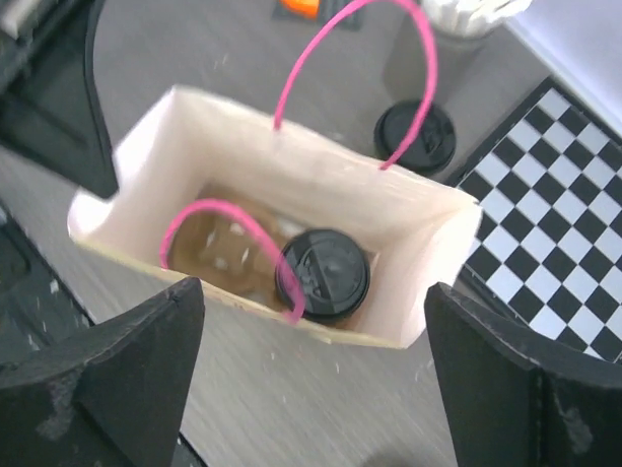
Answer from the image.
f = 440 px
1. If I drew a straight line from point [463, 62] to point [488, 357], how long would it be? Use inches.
19.4 in
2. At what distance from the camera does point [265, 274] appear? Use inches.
19.5 in
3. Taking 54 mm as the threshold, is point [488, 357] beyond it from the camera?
yes
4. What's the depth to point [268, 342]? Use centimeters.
51.8 cm
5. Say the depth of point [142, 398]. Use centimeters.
10.0 cm
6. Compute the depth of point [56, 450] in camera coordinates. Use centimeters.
6.8 cm
